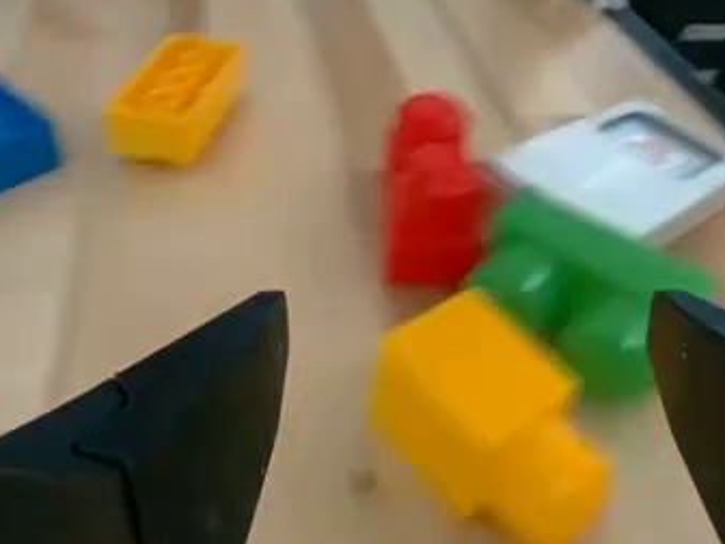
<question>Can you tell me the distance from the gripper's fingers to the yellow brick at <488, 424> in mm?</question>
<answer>53 millimetres away.</answer>
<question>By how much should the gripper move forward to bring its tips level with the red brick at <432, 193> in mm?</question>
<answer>102 millimetres along the approach axis.</answer>
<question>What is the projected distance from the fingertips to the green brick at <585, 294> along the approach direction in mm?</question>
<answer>I'd say 82 millimetres.</answer>
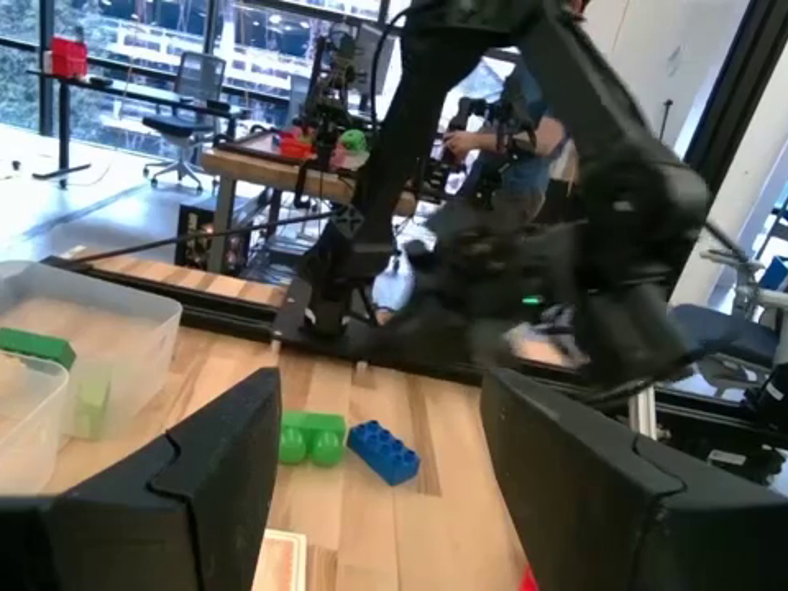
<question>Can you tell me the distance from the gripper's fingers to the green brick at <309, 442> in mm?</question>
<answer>374 millimetres away.</answer>
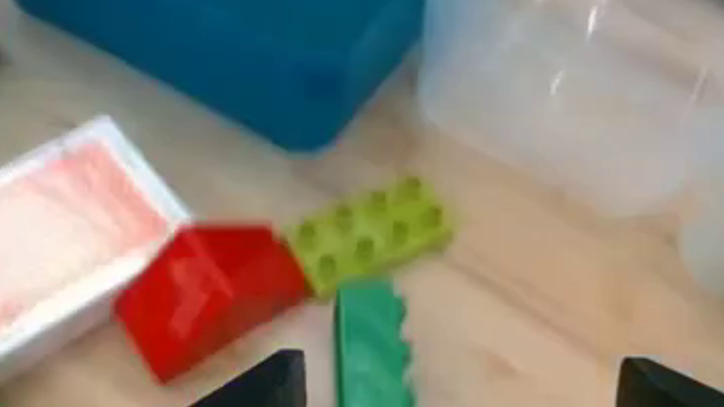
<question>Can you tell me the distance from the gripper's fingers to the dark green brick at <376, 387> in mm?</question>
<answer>105 millimetres away.</answer>
